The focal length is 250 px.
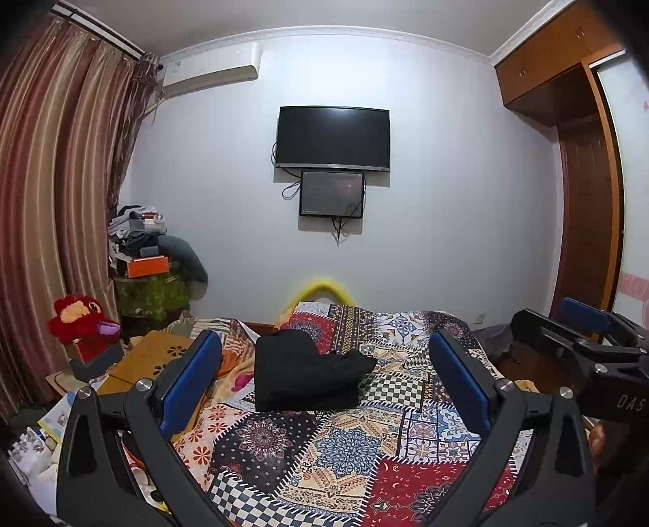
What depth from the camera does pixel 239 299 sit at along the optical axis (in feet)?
5.553

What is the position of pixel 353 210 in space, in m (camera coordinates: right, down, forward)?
(0.173, -0.307, 1.492)

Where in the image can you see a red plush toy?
(82, 320)

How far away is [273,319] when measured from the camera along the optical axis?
1714 mm

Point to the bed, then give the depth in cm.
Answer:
[357,458], 33.2 cm

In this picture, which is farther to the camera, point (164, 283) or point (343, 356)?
point (164, 283)

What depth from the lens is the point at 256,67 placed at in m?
1.326

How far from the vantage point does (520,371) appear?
1.248m

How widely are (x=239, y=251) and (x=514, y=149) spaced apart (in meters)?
2.279

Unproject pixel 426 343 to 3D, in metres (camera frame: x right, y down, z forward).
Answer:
(0.346, 0.280, 0.768)

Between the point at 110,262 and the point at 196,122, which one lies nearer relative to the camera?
the point at 110,262

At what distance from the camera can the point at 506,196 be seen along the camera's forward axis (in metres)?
1.496

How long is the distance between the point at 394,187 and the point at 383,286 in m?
0.660

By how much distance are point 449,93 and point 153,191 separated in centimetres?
238.9

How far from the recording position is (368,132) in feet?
4.619

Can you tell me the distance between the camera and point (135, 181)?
1556 millimetres

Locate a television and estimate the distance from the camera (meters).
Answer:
[333, 137], 1.420 meters

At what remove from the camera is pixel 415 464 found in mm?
310

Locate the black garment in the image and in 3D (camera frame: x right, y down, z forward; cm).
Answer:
(304,372), at (-4.6, 24.8, 51.3)

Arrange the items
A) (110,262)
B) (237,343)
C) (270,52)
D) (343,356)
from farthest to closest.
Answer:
(270,52) > (110,262) > (237,343) > (343,356)

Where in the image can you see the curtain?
(53,182)

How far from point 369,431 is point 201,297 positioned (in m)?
1.649
